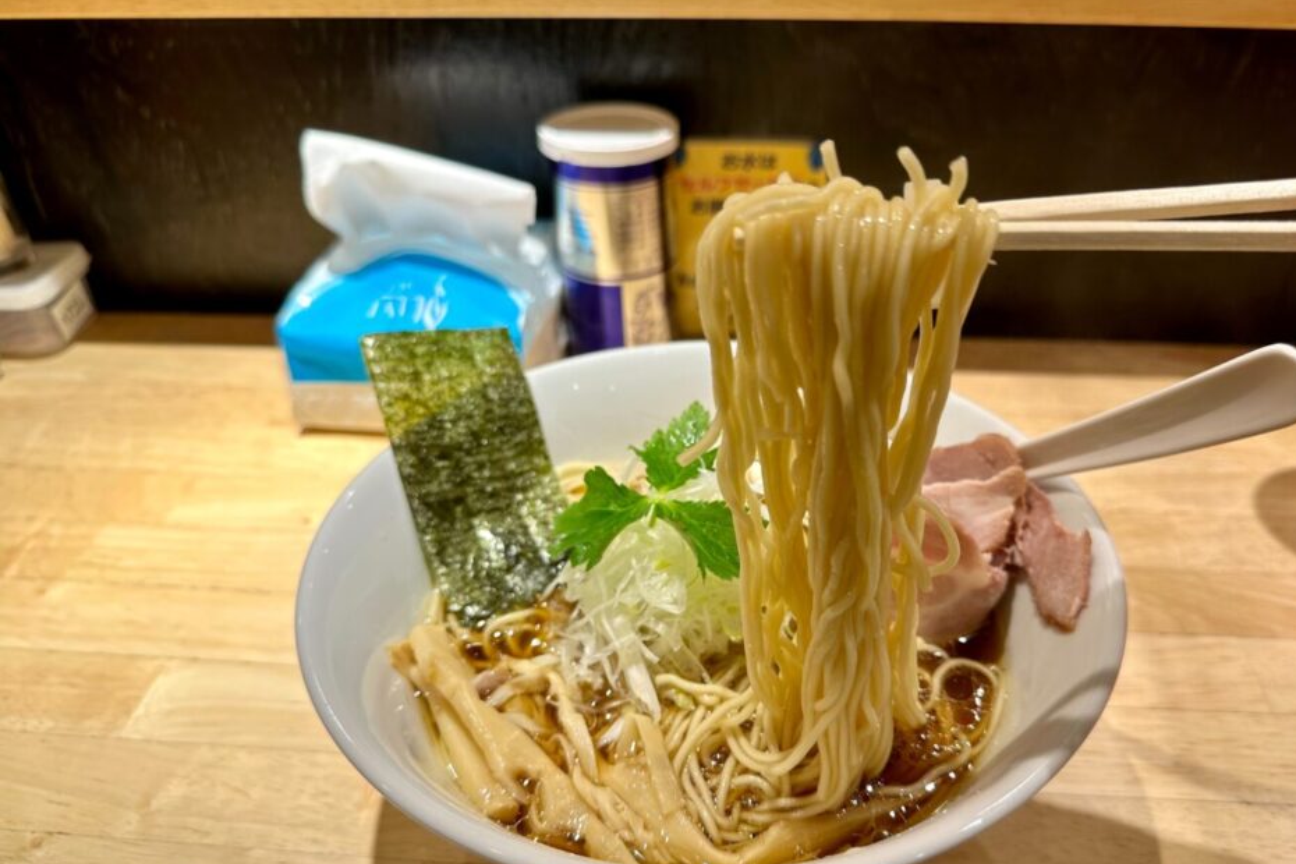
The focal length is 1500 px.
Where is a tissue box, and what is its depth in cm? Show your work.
Location: (409, 269)
Edge pixels: (283, 346), (534, 191)
Apparent size = √((534 - 283)² + (346 - 191)²) = 295 px
True size ≈ 11.6 cm
Distance from the camera = focal length · true size / apparent size = 1500 · 11.6 / 295 = 59.0 cm
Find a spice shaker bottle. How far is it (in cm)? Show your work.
Location: (611, 219)
Edge pixels: (605, 105), (616, 344)
Apparent size = √((616 - 605)² + (344 - 105)²) = 239 px
True size ≈ 9.2 cm
Distance from the camera = focal length · true size / apparent size = 1500 · 9.2 / 239 = 57.7 cm
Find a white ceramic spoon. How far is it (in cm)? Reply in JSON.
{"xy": [1183, 414], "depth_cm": 40.1}
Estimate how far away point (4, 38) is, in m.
0.618
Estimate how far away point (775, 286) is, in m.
0.353
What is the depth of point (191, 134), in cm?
63.5
